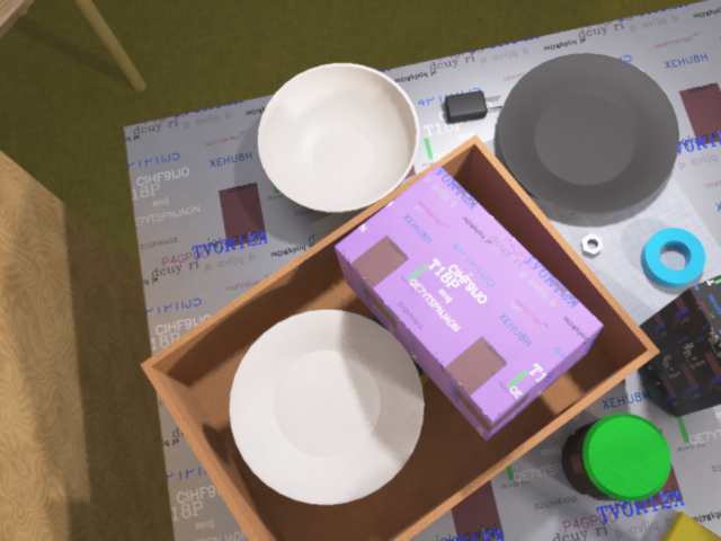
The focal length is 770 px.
<question>What's the distance from my viewpoint to the plug at [468, 106] in cm? Round it. Just the number.</question>
<answer>86</answer>
<question>How far from the camera would you say the can at [616, 459] is in cm? Round it. Just the number.</question>
<answer>66</answer>
<question>Which of these two is further from the camera: the plate at [327, 407], the spot at [131, 69]?</question>
<answer>spot at [131, 69]</answer>
<question>Depth to the bowl at [338, 138], please. Measure in cm. Round it. Just the number.</question>
<answer>87</answer>
<question>What's the range from the camera to the spot at [112, 352] in cm? Round it. Just the number.</question>
<answer>115</answer>
